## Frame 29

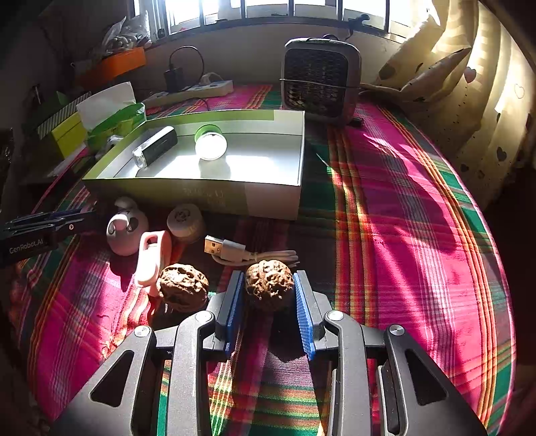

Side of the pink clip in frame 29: left.
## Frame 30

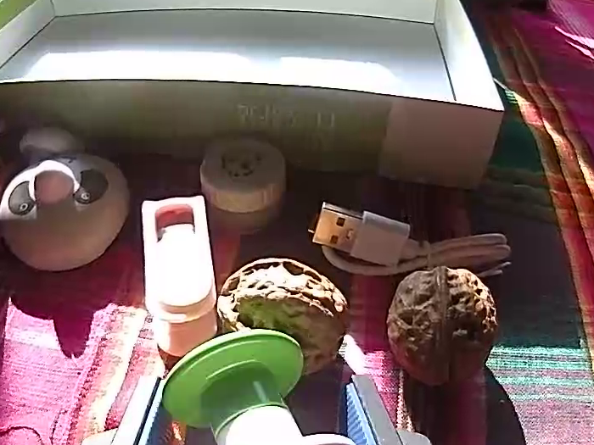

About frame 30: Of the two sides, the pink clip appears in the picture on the left.
